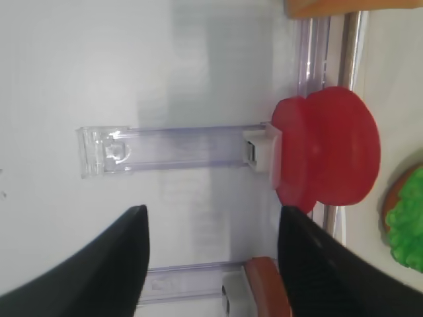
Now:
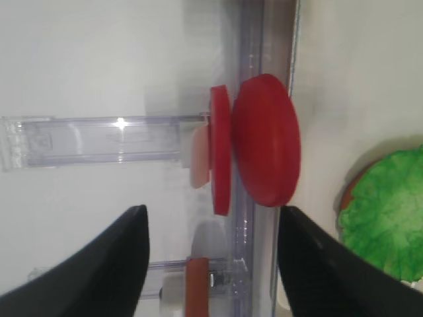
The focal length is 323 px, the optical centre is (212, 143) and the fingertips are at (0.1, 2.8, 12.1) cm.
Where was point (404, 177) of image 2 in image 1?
out of view
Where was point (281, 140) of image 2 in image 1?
[361, 143]
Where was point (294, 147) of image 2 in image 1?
[374, 149]
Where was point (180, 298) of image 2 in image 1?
[245, 295]
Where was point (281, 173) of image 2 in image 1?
[361, 173]
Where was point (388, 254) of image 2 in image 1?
out of view
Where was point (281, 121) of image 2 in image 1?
[362, 127]
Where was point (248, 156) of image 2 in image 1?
[323, 160]
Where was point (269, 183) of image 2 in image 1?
[347, 184]
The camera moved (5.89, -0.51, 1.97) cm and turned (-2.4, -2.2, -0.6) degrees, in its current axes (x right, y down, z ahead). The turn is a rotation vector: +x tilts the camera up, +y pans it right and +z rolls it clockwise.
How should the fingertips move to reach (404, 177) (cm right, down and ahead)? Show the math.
Same point in image 1: out of view, so can't triangulate
Estimated depth ≈ 24.6 cm
Right of the camera ≈ 14.5 cm
Down from the camera ≈ 2.5 cm
Offset = (right, down, depth) - fingertips = (14.5, 2.5, 24.6) - (0.1, 2.8, 12.1) = (14.4, -0.3, 12.5) cm
If I closed now, would that point be between the fingertips? no
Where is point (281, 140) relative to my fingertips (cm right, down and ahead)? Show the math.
Same point in image 1: (361, 143)
Lens distortion: small
Without the rotation = (361, 143) rotated by (2.4, 2.2, 0.6) degrees = (377, 131)
Shift in x = 377 - 281 = 96 px
Pixels from centre = 377 - 212 = 165 px
Depth = (focal length * move right - pixels from centre * move ahead) / shift = (323 * 5.89 - 165 * 1.97) / 96 = (1902.47 - 325.05) / 96 = 1577.42 / 96 = 16.4 cm
Right of the camera = (x - centre x) * depth / focal length = (281 - 212) * 16.4 / 323 = 3.5 cm
Down from the camera = (y - centre y) * depth / focal length = (140 - 143) * 16.4 / 323 = -0.2 cm
Offset = (right, down, depth) - fingertips = (3.5, -0.2, 16.4) - (0.1, 2.8, 12.1) = (3.4, -3.0, 4.3) cm
If I closed now, would that point be between the fingertips? no
